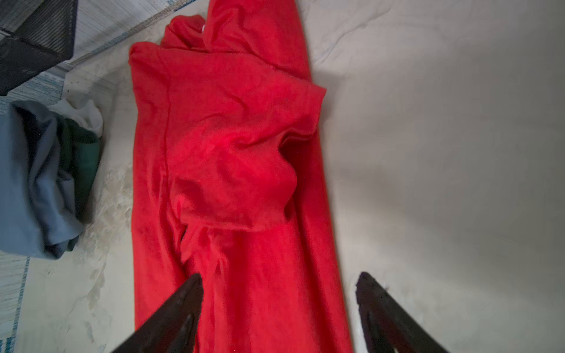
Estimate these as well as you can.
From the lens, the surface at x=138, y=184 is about 251 millimeters away.
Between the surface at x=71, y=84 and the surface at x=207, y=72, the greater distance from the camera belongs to the surface at x=71, y=84.
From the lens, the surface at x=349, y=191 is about 150 millimeters away.
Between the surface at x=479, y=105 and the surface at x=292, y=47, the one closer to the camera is the surface at x=479, y=105.
